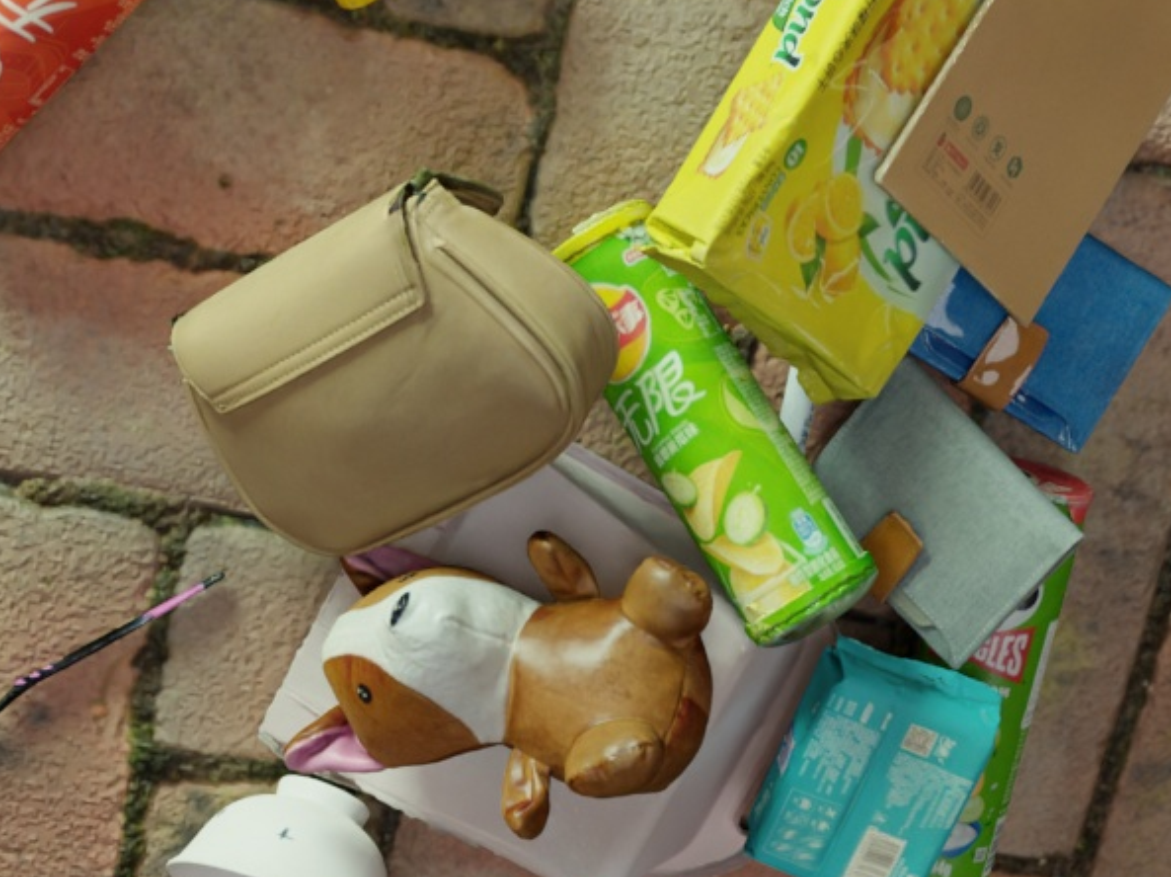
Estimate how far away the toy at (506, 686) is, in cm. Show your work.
Edges: (287, 742), (704, 742)
True size across the view ≈ 19.5 cm
Size in the image = 704 - 287 = 417 px
Focal length ≈ 1810 px
Distance from the camera = focal length * true size / size in the image = 1810 * 19.5 / 417 = 84.6 cm
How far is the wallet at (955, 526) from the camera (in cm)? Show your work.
Edges: (839, 428), (1016, 611)
True size across the view ≈ 13.0 cm
Size in the image = sqrt((1016 - 839)^2 + (611 - 428)^2) = 255 px
Distance from the camera = focal length * true size / size in the image = 1810 * 13.0 / 255 = 92.3 cm
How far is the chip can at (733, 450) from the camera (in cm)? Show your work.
Edges: (578, 225), (829, 622)
True size across the view ≈ 22.7 cm
Size in the image = sqrt((829 - 578)^2 + (622 - 225)^2) = 470 px
Distance from the camera = focal length * true size / size in the image = 1810 * 22.7 / 470 = 87.4 cm
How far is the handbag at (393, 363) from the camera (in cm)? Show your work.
Edges: (229, 479), (577, 275)
True size across the view ≈ 18.9 cm
Size in the image = sqrt((577 - 229)^2 + (479 - 275)^2) = 403 px
Distance from the camera = focal length * true size / size in the image = 1810 * 18.9 / 403 = 84.9 cm
